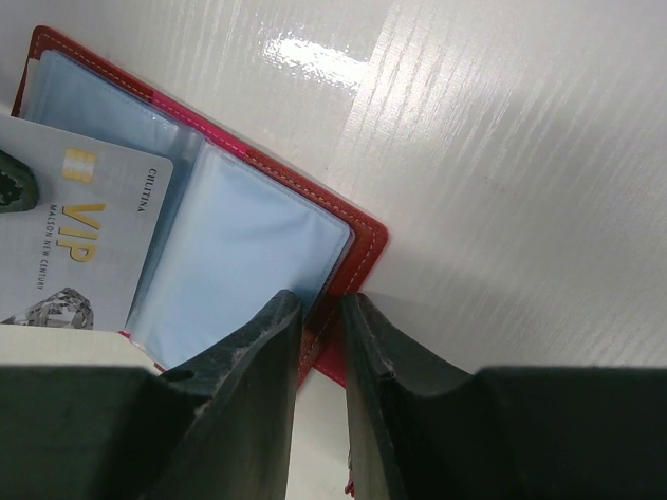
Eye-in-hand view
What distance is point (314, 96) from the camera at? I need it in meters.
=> 0.136 m
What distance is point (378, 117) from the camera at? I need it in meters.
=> 0.132 m
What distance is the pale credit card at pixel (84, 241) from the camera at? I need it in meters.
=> 0.147 m
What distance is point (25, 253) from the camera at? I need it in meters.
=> 0.141 m
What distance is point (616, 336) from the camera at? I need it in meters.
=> 0.130 m
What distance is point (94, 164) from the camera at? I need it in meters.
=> 0.136 m
